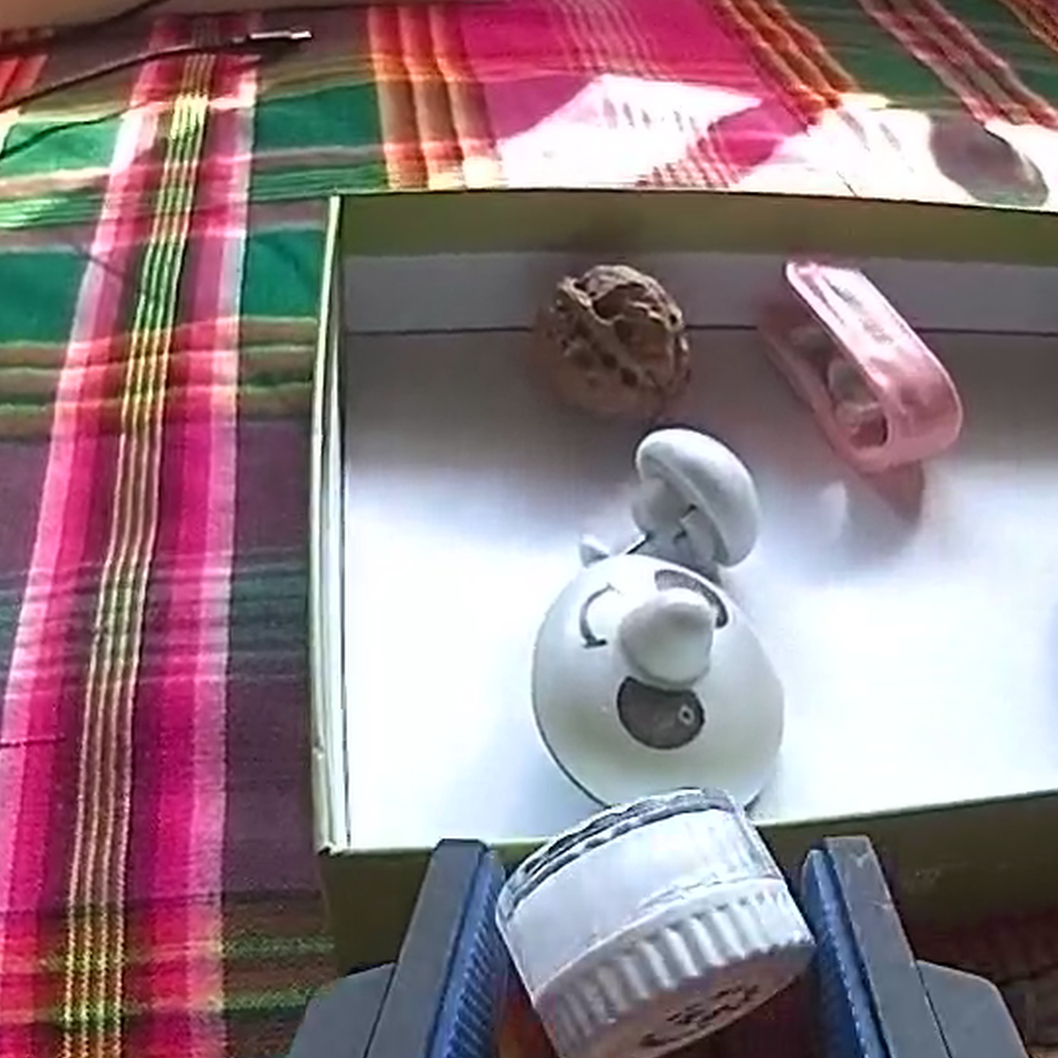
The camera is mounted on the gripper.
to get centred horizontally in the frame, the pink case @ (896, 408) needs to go left.
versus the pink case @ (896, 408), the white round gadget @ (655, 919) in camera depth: closer
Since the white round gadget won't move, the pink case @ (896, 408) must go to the left in the image to meet it.
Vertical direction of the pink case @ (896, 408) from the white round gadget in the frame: up
